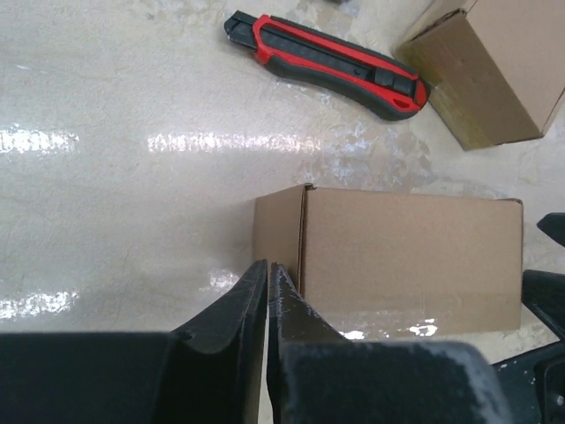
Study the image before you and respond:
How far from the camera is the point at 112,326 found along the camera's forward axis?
7.87 inches

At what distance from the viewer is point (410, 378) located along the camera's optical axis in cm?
3.2

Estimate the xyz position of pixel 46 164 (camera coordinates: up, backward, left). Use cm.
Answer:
(2.7, -18.4, 13.1)

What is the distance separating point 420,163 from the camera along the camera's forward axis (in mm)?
283

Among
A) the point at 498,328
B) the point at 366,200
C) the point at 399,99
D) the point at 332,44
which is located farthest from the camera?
the point at 399,99

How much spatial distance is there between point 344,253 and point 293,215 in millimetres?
26

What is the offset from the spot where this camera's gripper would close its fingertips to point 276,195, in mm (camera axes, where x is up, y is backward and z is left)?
(34, -26, -2)

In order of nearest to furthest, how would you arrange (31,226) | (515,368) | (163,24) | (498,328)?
(498,328) < (31,226) < (163,24) < (515,368)

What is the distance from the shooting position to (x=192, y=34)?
21.0 cm

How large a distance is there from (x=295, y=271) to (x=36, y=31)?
186mm

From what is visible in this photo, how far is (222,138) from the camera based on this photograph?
220 millimetres

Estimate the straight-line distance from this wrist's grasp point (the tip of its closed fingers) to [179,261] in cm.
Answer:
8.8

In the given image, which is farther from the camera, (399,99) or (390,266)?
(399,99)

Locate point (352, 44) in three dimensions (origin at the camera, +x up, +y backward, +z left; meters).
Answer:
(0.117, -0.235, -0.044)

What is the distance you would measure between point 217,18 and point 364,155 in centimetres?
13.7

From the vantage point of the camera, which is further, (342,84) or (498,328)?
(342,84)

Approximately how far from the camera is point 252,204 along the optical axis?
22.9 cm

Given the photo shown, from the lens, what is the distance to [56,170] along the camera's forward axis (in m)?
0.186

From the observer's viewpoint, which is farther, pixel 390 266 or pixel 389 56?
pixel 389 56

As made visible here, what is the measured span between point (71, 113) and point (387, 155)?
214mm

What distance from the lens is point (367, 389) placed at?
3.1cm

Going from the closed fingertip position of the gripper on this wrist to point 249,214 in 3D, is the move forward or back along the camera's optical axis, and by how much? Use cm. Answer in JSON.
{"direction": "forward", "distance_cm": 8.1}

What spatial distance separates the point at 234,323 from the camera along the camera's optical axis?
0.083 meters

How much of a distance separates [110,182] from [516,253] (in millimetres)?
215

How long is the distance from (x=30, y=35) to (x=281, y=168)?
0.510ft

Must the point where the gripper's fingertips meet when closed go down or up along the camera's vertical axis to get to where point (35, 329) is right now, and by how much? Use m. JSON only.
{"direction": "down", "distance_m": 0.038}

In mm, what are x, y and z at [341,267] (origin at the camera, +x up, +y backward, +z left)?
(-21, -136, -21)
